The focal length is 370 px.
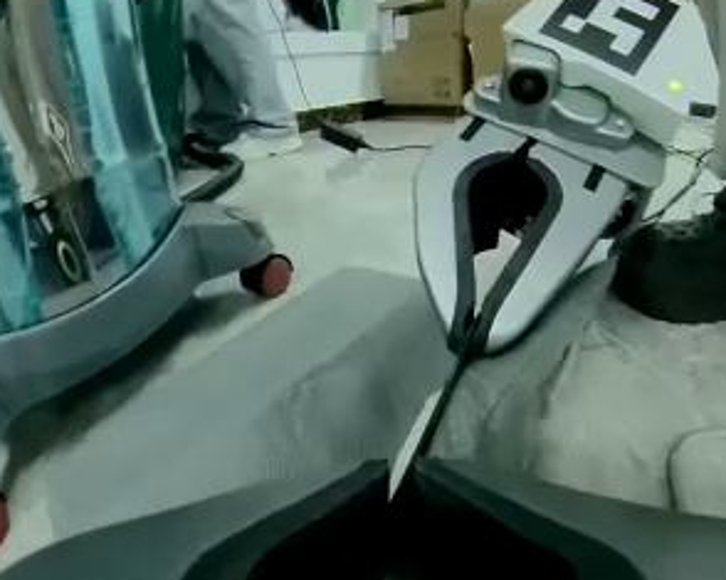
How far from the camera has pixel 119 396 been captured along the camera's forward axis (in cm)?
28.2

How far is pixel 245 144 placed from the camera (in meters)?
1.140

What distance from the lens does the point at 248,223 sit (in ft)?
1.122

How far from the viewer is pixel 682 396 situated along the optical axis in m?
0.212

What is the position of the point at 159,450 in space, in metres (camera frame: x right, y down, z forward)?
(-0.140, 0.110, 0.231)

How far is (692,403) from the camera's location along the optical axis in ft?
0.669

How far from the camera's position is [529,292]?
0.449 ft

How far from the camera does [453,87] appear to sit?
1.400 metres

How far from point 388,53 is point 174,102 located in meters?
1.114

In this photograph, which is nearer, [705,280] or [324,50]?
[705,280]

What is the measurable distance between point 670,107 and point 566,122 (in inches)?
1.82

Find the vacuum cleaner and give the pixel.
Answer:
(3, 166)

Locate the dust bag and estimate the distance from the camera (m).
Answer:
(213, 393), 0.275 m

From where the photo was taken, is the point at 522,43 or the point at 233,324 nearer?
the point at 522,43

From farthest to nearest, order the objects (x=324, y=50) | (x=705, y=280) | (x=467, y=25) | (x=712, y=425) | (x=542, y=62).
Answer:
(x=324, y=50) → (x=467, y=25) → (x=705, y=280) → (x=712, y=425) → (x=542, y=62)

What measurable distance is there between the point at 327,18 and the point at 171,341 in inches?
69.77

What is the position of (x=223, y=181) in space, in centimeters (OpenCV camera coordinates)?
(-32.0, -24.6, 81.4)

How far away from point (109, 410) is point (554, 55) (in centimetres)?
37.8

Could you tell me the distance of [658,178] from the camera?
0.135 metres
